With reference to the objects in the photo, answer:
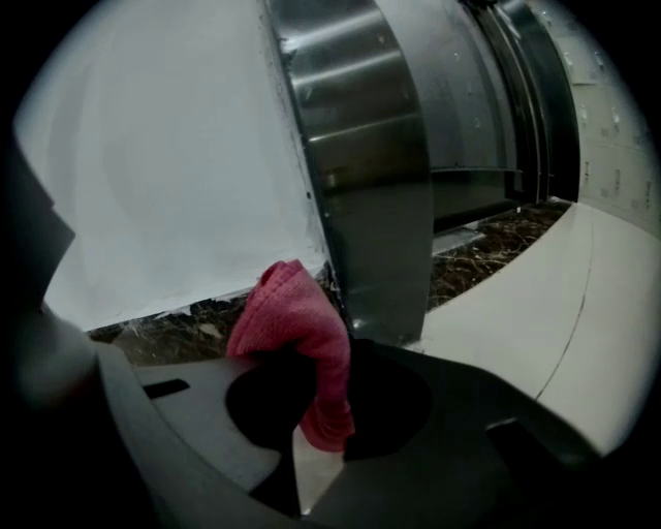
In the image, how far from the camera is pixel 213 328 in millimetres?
103

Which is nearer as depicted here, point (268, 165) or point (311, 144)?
point (311, 144)

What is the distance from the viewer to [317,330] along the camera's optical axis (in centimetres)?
8.2

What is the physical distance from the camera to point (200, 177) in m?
0.076

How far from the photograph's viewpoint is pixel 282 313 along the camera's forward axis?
0.263 feet

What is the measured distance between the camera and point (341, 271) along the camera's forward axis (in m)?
0.094

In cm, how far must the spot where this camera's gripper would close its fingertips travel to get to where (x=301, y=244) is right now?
6.5

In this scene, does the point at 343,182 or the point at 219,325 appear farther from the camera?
the point at 219,325

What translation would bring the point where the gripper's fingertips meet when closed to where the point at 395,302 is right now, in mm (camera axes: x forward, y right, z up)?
(11, 58, 18)

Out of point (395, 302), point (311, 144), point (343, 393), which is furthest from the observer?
point (395, 302)

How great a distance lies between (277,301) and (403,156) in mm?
110

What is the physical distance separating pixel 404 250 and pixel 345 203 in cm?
5.4

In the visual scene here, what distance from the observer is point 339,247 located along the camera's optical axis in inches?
3.47

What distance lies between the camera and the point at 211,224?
89 millimetres

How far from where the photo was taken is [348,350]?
89 millimetres

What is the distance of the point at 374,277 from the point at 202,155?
5.52 inches

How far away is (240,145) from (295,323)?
0.375ft

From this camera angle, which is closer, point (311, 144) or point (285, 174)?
point (311, 144)

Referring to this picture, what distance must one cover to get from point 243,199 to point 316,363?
111 mm

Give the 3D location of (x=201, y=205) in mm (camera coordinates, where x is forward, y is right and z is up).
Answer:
(83, -86, 36)

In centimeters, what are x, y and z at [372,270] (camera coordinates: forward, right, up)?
(10.0, 2.7, -0.7)

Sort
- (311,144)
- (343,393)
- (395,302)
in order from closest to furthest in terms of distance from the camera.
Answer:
(311,144) → (343,393) → (395,302)

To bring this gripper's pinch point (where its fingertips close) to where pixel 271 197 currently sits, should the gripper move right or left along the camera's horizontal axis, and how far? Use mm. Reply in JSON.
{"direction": "left", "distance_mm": 33}

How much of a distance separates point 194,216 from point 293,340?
4.13 inches

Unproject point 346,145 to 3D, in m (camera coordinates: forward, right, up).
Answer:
(0.068, 0.007, 0.057)

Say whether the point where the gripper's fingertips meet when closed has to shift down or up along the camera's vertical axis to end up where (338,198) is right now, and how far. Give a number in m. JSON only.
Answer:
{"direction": "up", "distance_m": 0.084}

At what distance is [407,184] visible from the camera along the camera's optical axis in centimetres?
8.5
